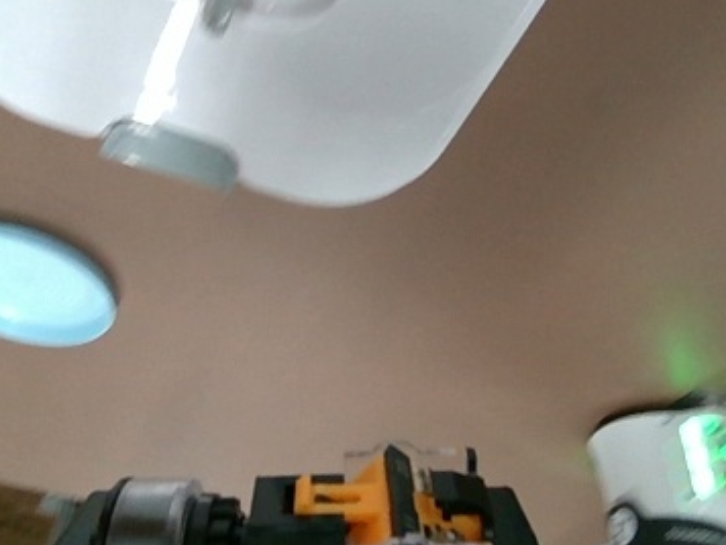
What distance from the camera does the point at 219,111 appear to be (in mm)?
352

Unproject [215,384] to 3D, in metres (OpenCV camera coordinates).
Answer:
(-0.167, 0.126, 0.899)

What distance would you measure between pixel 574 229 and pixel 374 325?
227 millimetres

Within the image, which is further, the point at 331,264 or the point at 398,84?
the point at 331,264

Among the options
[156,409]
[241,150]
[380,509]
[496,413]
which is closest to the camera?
[380,509]

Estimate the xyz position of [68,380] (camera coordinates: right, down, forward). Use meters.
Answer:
(-0.344, 0.125, 0.922)

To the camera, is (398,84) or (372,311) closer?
(398,84)

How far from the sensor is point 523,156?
0.571 m

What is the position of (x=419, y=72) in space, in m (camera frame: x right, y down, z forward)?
(0.023, -0.084, 0.326)

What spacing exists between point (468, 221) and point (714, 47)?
22.5 centimetres

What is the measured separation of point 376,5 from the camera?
30.2 cm

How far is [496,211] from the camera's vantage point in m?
0.623

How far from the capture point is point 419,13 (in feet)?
0.995

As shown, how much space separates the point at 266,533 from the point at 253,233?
0.551 m

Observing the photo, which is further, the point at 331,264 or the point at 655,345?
the point at 655,345

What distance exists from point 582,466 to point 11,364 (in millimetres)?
693

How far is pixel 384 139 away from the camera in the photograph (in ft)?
1.178

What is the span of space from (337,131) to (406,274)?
352 millimetres

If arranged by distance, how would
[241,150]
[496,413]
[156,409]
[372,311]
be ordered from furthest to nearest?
[156,409]
[496,413]
[372,311]
[241,150]

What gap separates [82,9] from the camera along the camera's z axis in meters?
0.313

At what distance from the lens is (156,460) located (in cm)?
109.2

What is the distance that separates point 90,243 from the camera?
70.3 centimetres

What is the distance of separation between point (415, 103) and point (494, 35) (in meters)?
0.047
